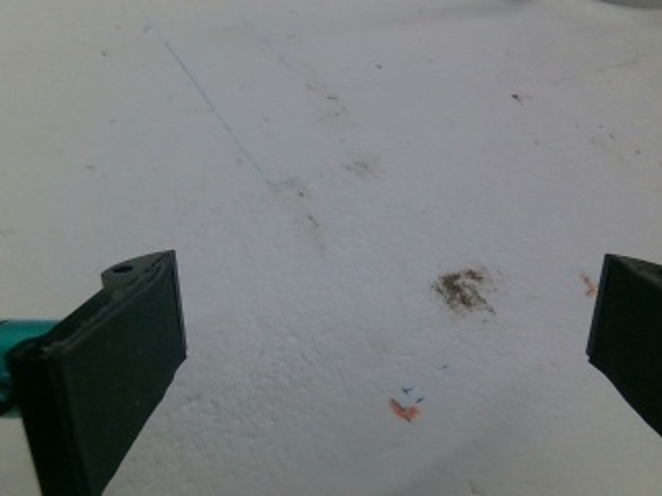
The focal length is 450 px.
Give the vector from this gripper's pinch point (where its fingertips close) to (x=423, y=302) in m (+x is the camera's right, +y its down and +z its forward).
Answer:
(0.021, 0.013, 0.050)

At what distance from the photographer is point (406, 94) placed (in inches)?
9.98

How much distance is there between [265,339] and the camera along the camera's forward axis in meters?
0.146

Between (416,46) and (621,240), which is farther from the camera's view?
(416,46)

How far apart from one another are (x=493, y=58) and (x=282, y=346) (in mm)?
251

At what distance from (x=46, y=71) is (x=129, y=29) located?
0.057 m

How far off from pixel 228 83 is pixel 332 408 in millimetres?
175

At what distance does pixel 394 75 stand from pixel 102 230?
18.4 centimetres

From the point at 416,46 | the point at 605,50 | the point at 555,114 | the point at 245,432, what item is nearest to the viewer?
the point at 245,432

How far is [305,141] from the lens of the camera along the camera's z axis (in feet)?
0.699

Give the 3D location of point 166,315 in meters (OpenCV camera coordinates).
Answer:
(-0.030, 0.012, 0.084)

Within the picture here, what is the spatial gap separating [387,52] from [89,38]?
0.171m

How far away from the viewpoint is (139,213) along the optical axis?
172 mm

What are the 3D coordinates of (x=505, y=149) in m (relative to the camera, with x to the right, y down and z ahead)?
(0.091, -0.051, 0.232)

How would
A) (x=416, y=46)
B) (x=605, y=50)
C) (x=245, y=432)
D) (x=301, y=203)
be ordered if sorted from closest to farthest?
(x=245, y=432) → (x=301, y=203) → (x=416, y=46) → (x=605, y=50)

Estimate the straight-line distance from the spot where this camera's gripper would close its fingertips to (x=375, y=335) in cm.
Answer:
4.5

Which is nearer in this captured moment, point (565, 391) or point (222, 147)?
point (565, 391)

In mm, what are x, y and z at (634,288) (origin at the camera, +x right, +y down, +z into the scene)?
(59, 8, 85)

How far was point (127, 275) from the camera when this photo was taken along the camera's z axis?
0.262ft

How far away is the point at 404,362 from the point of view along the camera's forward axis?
0.147m

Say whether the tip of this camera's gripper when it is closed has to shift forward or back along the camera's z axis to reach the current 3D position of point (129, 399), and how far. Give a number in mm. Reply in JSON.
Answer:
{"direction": "back", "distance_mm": 43}

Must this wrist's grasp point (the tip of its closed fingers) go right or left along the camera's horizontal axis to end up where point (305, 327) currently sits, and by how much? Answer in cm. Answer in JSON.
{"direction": "left", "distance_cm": 2.1}

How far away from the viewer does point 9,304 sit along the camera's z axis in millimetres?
142

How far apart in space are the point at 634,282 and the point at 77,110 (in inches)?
8.75

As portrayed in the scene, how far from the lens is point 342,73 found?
258mm

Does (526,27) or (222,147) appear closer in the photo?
(222,147)

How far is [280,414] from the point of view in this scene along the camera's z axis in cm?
13.2
